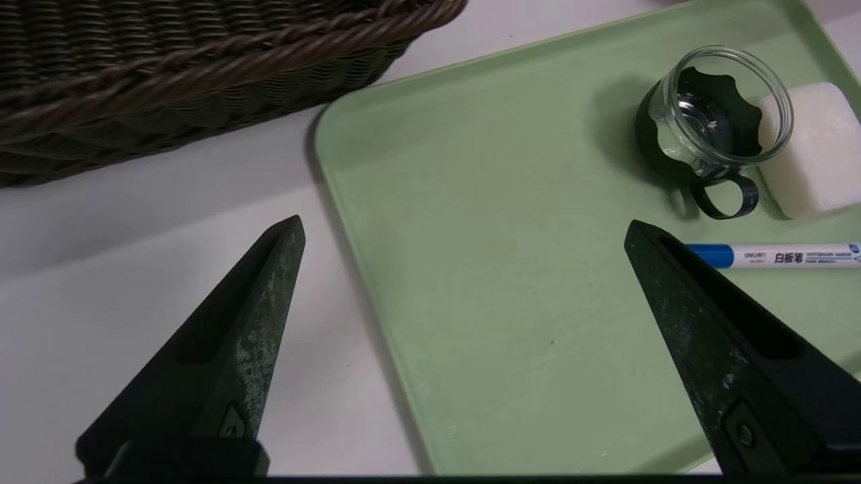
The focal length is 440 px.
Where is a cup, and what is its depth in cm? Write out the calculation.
Location: (697, 113)
Edge pixels: (672, 185), (768, 67)
Size in pixels = √((768 − 672)² + (185 − 67)²) = 152 px
Physical size ≈ 8.6 cm
Distance = focal length × physical size ÷ size in pixels = 440 × 8.6 ÷ 152 = 24.9 cm
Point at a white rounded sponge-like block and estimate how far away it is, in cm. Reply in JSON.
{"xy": [811, 175], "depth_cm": 26.4}
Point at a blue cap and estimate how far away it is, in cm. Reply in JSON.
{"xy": [724, 257], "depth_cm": 25.7}
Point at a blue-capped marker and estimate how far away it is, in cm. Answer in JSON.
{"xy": [832, 256], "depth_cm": 26.4}
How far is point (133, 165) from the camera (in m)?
0.249
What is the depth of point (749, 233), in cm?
27.9
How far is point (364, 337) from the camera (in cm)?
23.8
